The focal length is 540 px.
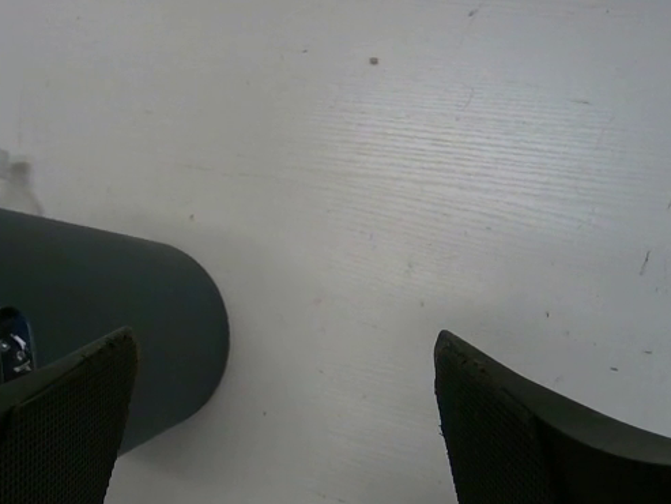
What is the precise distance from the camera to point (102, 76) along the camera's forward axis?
475mm

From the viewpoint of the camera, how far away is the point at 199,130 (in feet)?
1.451

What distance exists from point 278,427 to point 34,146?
1.148 ft

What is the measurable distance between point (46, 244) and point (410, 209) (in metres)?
0.236

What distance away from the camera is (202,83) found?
444 millimetres

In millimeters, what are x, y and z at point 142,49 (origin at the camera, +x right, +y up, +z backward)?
(-168, 176, -464)

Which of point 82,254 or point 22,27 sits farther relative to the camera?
point 22,27

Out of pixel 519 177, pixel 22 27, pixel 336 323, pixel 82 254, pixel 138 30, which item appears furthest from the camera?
pixel 22 27

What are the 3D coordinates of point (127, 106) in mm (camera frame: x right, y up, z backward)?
(-183, 127, -465)

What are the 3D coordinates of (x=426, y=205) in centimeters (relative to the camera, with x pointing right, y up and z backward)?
(6.4, 3.3, -38.3)

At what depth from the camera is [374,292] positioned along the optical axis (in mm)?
390

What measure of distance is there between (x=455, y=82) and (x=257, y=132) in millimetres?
153

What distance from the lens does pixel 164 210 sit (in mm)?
448

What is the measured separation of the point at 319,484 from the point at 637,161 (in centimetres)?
31.1

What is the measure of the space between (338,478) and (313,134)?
260 mm

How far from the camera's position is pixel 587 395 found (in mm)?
345

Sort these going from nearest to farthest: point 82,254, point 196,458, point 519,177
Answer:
point 82,254
point 519,177
point 196,458

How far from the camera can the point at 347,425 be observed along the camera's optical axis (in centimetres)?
39.0

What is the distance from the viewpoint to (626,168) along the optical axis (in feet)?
1.140

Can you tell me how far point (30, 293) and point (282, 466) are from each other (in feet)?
0.806

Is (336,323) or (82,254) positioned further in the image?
(336,323)

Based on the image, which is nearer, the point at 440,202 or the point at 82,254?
the point at 82,254

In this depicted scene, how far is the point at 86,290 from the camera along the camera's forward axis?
0.889 feet
